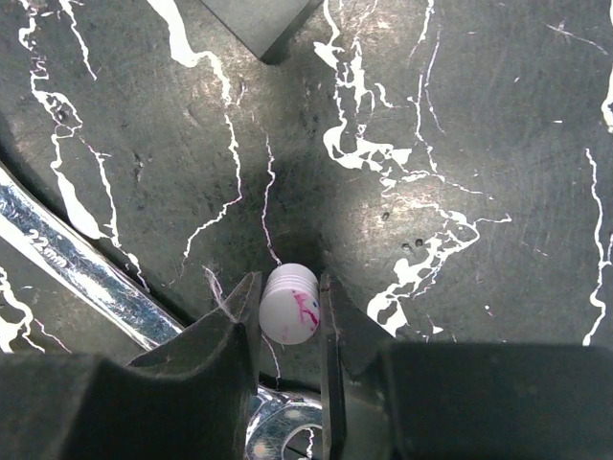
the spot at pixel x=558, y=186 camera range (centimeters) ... 15.4
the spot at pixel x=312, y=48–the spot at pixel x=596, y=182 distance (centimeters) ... 11.6
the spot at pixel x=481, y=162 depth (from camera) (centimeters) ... 15.0
